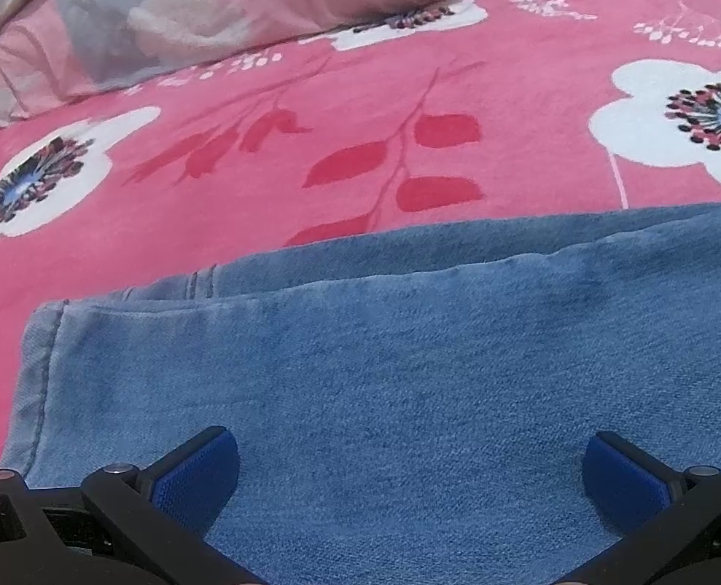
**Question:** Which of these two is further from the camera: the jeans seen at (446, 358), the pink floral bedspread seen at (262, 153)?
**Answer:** the pink floral bedspread

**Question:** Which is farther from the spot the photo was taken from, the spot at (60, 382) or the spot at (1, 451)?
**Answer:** the spot at (1, 451)

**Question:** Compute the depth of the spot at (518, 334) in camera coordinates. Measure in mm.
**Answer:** 165mm

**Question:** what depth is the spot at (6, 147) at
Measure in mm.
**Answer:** 516mm

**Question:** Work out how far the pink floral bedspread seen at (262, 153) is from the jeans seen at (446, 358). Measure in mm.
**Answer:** 253mm

